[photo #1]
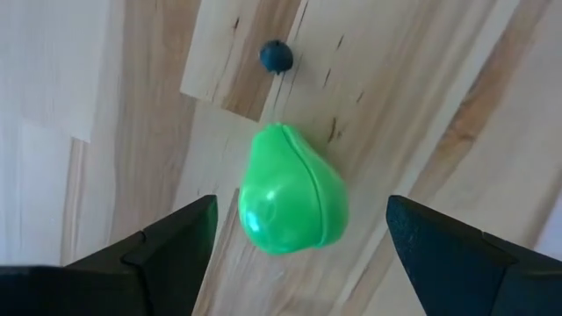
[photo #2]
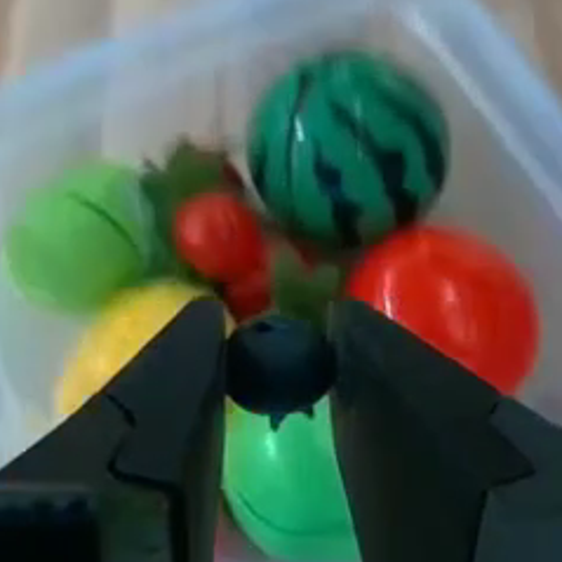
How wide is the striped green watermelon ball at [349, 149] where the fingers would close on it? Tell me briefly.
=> 5.8 cm or so.
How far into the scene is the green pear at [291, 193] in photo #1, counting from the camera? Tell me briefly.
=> 11.5 cm.
